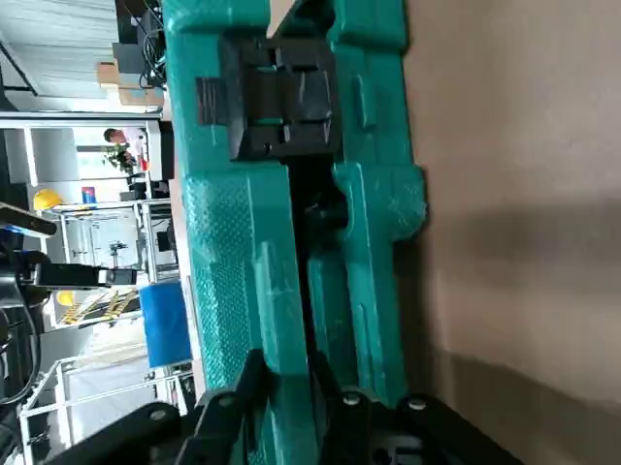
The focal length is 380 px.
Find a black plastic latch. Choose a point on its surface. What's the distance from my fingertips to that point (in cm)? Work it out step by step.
Where the fingertips would meet: pixel (291, 365), depth: about 15.6 cm
Black plastic latch: pixel (283, 113), depth: about 13.7 cm
Forward = object depth - fingertip depth = 13.7 - 15.6 = -1.9 cm
Right of the fingertips: about -0.2 cm
Down from the fingertips: about -9.9 cm
Total distance = sqrt(forward^2 + right^2 + down^2) = sqrt((-1.9)^2 + (-0.2)^2 + (-9.9)^2) = 10.1 cm
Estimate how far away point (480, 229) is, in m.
0.144
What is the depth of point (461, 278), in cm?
15.5
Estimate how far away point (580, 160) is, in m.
0.109
